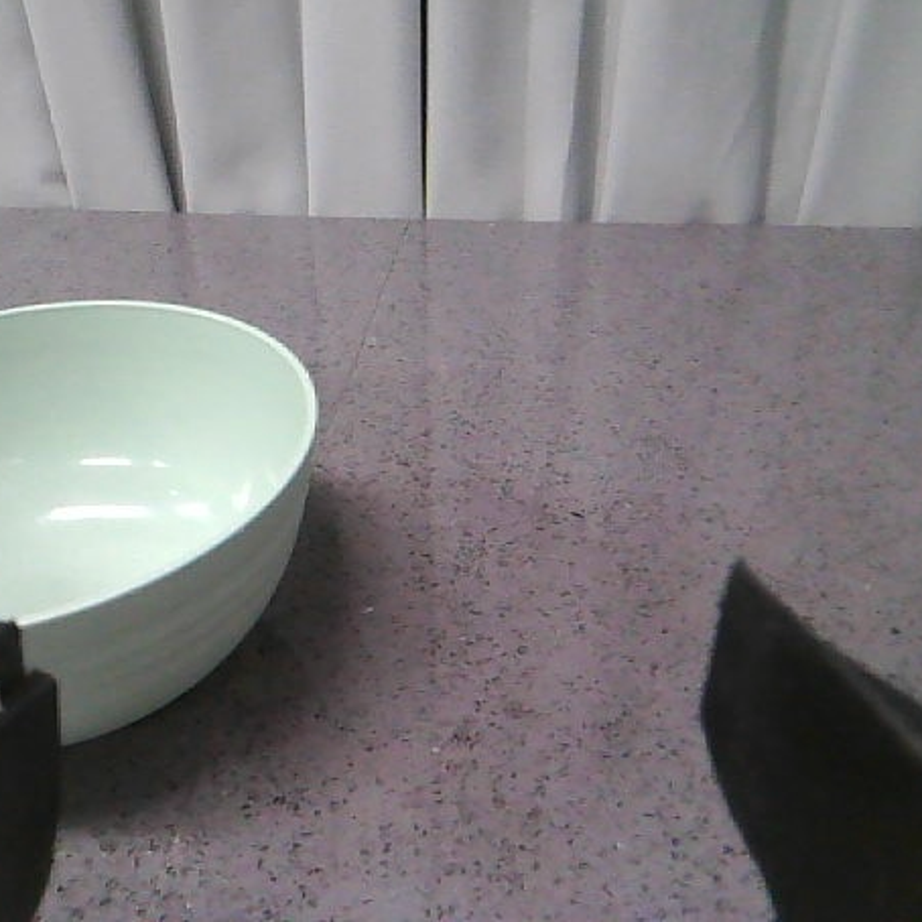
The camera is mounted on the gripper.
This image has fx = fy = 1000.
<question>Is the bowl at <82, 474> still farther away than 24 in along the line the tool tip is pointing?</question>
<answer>No.</answer>
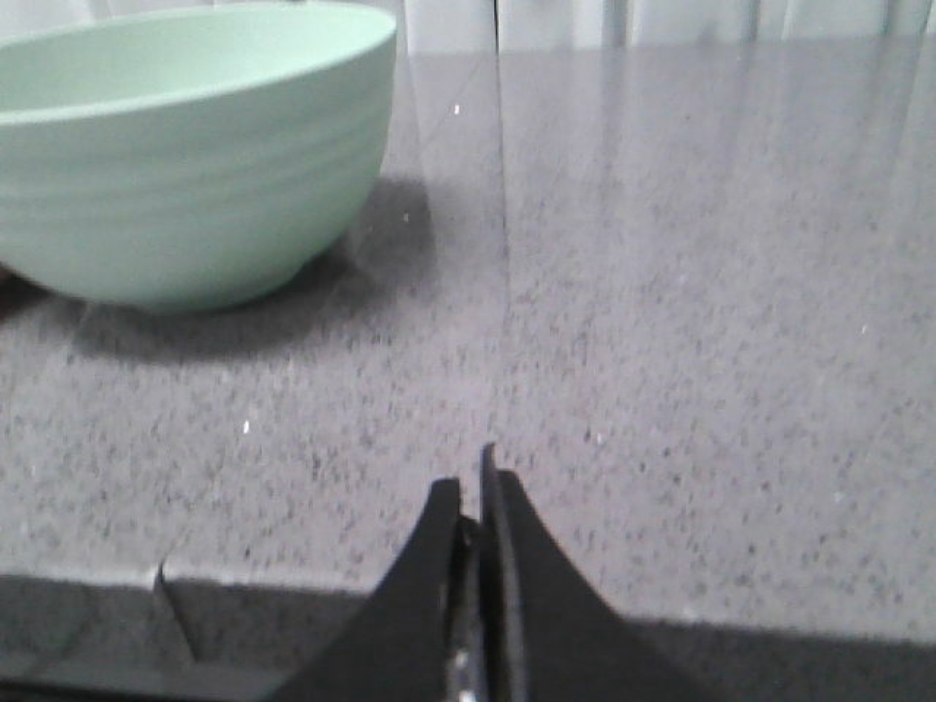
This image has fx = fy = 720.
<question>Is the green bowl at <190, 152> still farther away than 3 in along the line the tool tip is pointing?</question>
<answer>Yes.</answer>
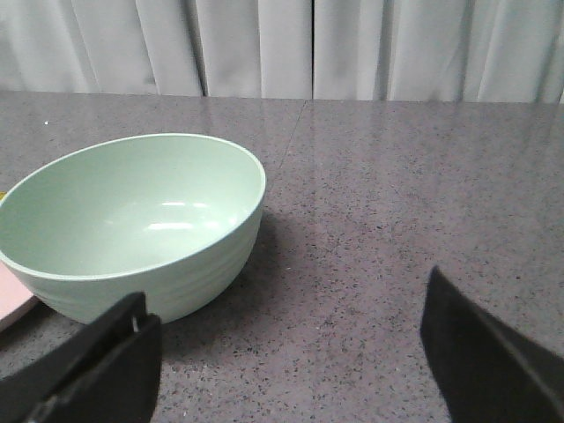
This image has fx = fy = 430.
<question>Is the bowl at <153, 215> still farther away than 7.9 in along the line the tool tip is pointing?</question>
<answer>Yes.</answer>
